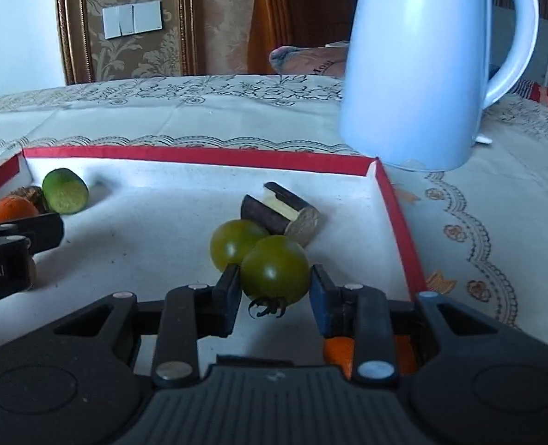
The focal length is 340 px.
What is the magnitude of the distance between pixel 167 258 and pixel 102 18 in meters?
0.87

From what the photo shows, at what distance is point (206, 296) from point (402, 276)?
114 mm

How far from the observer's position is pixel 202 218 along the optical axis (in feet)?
0.78

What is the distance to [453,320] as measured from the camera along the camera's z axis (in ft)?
0.26

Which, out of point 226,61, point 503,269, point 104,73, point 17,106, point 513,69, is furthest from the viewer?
point 226,61

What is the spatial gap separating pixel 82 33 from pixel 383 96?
0.84 metres

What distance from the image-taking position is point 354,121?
1.067 ft

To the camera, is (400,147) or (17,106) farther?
(17,106)

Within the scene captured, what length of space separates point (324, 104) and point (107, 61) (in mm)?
716

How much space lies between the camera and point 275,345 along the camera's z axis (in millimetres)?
161

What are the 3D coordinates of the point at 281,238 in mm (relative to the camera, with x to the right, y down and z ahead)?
(3, 7, 144)

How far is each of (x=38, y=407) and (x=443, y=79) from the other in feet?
1.08

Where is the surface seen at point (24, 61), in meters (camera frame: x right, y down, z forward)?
(-0.692, -0.420, 0.684)

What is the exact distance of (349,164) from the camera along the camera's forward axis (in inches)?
9.61

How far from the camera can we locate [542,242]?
0.706 feet

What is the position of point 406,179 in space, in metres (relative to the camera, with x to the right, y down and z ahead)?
(0.116, -0.036, 0.286)

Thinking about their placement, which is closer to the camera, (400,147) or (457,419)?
(457,419)

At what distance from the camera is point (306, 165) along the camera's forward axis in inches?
9.73

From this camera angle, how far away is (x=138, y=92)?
48.7 cm

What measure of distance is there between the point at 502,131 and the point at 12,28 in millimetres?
1119

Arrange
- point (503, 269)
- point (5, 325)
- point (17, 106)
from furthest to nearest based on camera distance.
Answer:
point (17, 106) > point (503, 269) > point (5, 325)

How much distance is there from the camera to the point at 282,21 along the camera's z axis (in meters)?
1.02

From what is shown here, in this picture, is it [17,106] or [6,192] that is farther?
[17,106]
